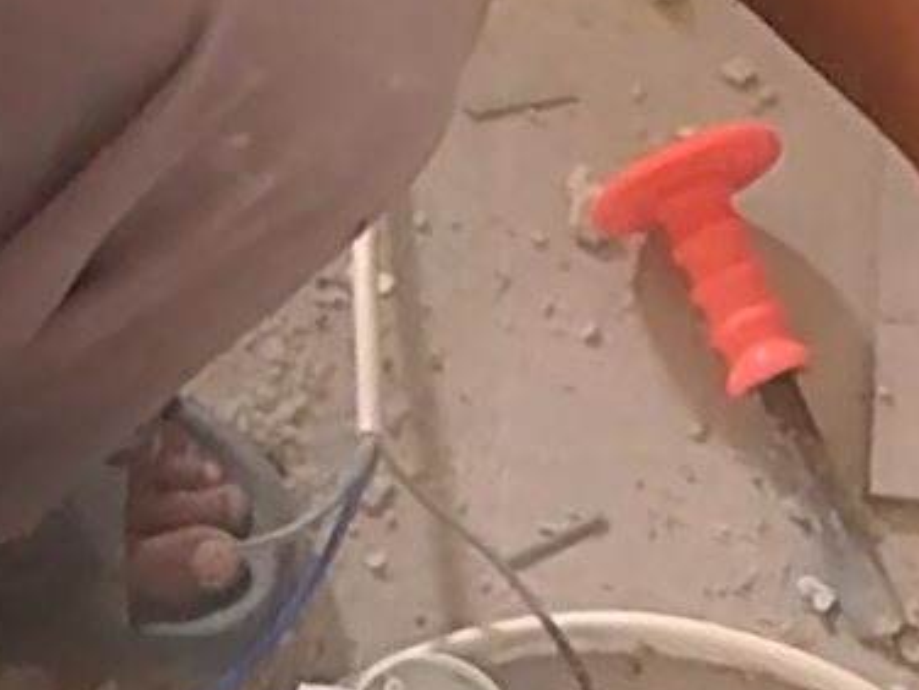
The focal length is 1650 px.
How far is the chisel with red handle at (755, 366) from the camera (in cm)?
65.2
